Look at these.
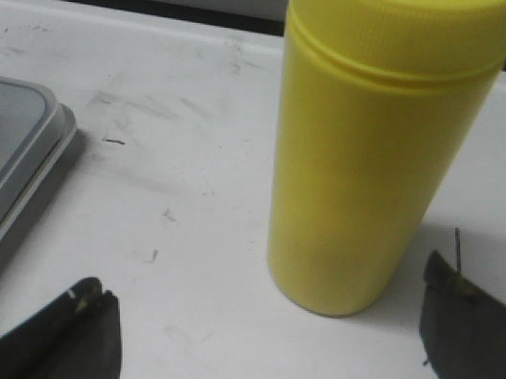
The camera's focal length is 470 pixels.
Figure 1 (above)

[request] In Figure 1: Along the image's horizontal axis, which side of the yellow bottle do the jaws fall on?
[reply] Left
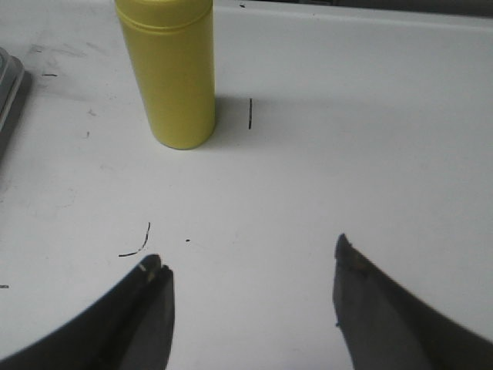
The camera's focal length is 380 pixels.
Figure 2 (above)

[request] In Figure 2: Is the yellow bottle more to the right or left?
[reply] Left
